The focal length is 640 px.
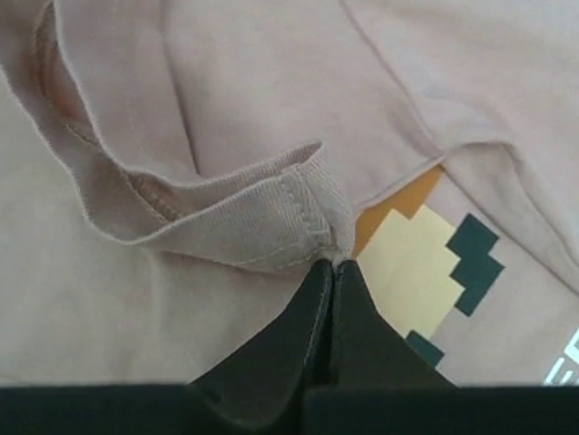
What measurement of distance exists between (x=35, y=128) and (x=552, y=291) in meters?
0.166

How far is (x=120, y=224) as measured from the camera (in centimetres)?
16.5

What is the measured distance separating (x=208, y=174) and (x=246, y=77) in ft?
0.098

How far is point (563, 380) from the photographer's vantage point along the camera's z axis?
0.683ft

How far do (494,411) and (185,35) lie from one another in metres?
0.163

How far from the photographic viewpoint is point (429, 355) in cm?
20.5

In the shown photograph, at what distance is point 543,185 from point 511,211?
13 mm

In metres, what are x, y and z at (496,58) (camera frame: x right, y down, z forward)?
(0.064, -0.050, 0.192)

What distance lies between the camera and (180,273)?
187 mm

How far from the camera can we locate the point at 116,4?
16.9 centimetres

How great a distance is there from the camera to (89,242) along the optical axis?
0.185 m

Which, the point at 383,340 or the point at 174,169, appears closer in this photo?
the point at 383,340

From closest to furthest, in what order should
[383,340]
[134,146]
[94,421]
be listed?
[94,421] → [383,340] → [134,146]

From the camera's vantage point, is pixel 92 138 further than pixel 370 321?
Yes

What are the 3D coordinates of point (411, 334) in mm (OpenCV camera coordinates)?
(39, 37, 204)

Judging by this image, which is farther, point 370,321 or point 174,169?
point 174,169

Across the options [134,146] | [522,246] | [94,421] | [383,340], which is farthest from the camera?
[522,246]

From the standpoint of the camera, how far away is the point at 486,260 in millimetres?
205

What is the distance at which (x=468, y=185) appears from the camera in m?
0.198

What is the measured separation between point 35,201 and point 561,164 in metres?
0.160

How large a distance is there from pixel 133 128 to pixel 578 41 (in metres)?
0.137

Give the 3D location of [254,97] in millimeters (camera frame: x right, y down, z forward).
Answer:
(-10, -34, 182)

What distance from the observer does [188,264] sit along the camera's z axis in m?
0.187
